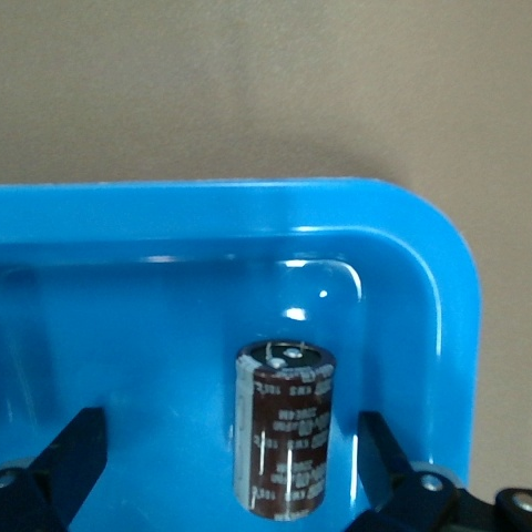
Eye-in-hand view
How far is the capacitor from the closed-fingertip point along each camera axis (x right, y down, z forward)? Report x, y, z in cm, measured from the fingertips.
(1.8, -1.8, -4.6)
